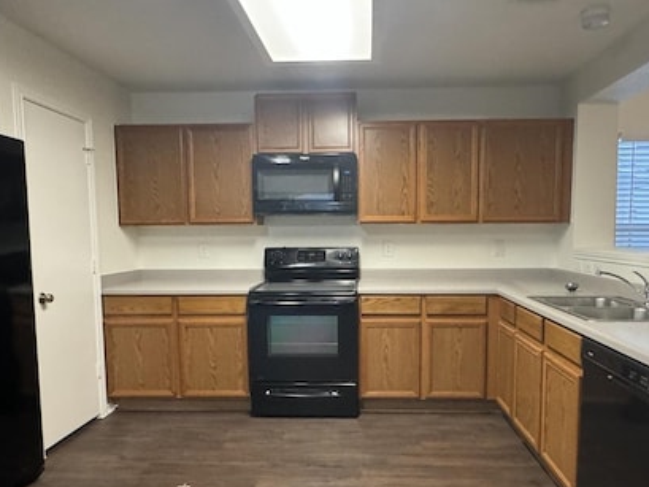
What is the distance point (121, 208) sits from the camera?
3.86 meters

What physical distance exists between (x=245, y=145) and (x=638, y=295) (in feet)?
9.09

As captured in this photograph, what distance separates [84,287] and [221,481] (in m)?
1.63

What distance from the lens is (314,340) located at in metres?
3.37

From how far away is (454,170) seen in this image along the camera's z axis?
3656 mm

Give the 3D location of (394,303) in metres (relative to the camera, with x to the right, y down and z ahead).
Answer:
(0.49, 0.43, 3.39)

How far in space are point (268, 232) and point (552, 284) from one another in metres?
2.21

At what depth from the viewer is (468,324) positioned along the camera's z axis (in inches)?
132

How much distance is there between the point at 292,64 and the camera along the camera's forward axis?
315 cm

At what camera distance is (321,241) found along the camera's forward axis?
4011mm

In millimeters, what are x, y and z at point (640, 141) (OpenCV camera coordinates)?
(2723, -866, 4176)

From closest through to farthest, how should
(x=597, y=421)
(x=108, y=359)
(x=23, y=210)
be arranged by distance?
(x=597, y=421) → (x=23, y=210) → (x=108, y=359)

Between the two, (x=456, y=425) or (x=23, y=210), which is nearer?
(x=23, y=210)

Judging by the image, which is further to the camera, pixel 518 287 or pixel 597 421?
pixel 518 287

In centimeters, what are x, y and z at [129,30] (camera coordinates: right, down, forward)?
(-106, -115, 284)

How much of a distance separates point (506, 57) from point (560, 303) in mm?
1606

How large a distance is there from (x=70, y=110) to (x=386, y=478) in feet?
9.49

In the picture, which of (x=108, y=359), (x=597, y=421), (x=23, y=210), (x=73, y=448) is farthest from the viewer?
(x=108, y=359)

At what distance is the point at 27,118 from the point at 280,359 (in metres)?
2.05

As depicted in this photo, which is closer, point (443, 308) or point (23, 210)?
point (23, 210)

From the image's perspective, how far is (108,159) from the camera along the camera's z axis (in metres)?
3.74

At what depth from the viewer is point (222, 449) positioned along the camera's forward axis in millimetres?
2878

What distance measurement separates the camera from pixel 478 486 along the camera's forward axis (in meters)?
2.36
